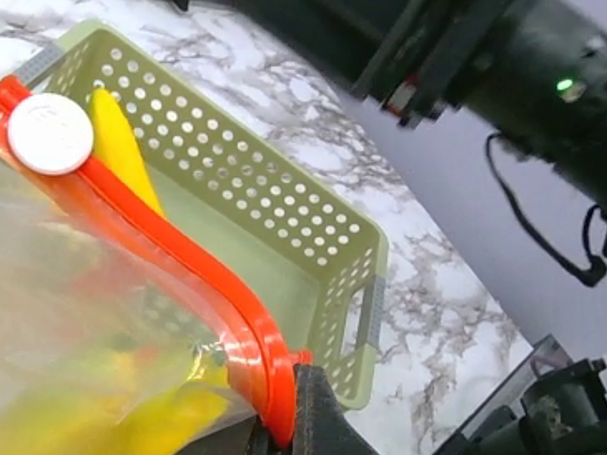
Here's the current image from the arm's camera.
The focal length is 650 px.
From where this photo was taken, how far away is the point at [541, 220]? Report lengths in millimeters. Answer: approx. 809 millimetres
From where this photo was taken, how far away is the point at [150, 145]? Report lengths in millimeters. Answer: approx. 557 millimetres
From where this photo was taken, how far away is the point at [463, 221]? Report lengths in millimeters. Answer: approx. 869 millimetres
From where this photo was taken, how far away is the point at [310, 0]? Report lengths in millimeters. Answer: approx. 271 millimetres
